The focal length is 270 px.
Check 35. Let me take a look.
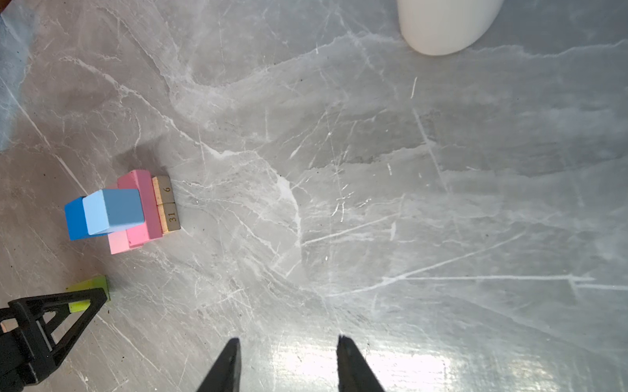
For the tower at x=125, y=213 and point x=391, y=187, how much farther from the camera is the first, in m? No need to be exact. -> 0.03 metres
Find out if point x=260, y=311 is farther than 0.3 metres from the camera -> no
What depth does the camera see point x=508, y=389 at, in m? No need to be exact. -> 0.16 metres
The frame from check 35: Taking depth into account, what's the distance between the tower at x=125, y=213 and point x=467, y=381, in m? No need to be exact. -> 0.26 metres
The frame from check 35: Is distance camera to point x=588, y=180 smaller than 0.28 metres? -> yes
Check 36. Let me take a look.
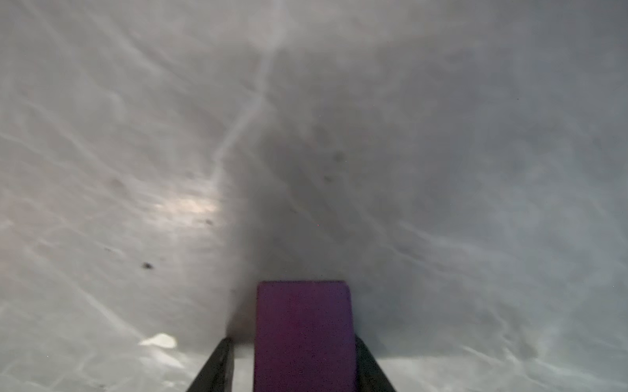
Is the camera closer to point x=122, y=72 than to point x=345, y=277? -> yes
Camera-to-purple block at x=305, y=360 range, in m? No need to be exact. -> 0.08 metres
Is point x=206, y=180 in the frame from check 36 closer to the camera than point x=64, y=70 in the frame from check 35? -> yes
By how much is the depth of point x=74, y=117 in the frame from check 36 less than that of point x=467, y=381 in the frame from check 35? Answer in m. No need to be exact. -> 0.10 metres
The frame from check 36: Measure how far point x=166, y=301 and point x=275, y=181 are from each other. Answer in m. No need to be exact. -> 0.06 metres
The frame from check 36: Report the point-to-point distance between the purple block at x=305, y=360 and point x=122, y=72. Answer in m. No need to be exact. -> 0.08 metres
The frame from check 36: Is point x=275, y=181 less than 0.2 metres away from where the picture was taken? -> yes
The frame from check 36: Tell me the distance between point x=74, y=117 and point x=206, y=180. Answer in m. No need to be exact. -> 0.03 metres
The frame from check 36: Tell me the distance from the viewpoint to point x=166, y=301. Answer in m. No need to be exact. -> 0.08 metres
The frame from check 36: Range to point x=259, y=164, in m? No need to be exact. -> 0.07 metres
